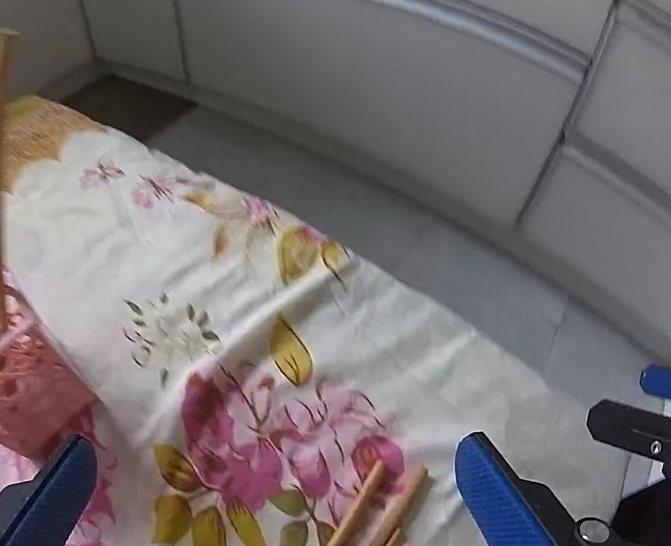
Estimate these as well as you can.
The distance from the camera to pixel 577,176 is 56.0 centimetres.
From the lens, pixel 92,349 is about 27.3 centimetres away.
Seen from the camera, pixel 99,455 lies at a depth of 23.0 centimetres.
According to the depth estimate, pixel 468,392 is 27.7 centimetres from the camera.
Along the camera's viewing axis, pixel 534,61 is 49.2 centimetres out.
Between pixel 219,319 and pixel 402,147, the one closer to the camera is pixel 219,319.
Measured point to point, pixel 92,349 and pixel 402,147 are 59.5 centimetres apart.
